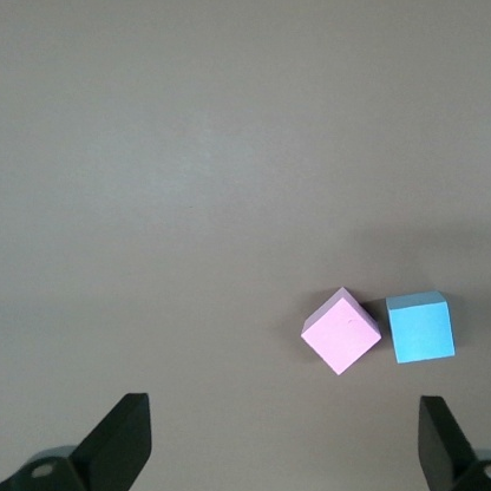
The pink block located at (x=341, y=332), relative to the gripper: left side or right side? right
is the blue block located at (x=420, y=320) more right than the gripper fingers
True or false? true
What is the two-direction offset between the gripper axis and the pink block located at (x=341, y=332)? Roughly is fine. right by 4 centimetres and down by 5 centimetres
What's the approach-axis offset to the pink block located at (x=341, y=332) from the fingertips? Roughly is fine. 32 centimetres
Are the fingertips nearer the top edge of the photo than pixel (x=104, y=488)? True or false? true
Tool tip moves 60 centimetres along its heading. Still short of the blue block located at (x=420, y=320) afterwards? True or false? false
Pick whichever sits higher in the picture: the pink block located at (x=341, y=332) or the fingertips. the pink block located at (x=341, y=332)
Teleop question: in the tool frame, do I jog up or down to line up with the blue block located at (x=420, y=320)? down
